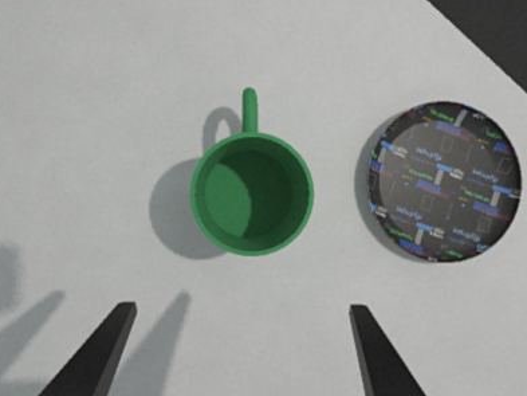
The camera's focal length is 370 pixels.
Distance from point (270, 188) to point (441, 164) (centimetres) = 14.9
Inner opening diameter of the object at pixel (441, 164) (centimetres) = 13.2
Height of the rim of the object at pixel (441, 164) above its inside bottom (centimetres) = 1.2
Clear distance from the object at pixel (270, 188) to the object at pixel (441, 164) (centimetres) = 5.7
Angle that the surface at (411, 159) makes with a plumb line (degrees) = 90
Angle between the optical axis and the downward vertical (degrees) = 4
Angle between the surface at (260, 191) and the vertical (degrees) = 90
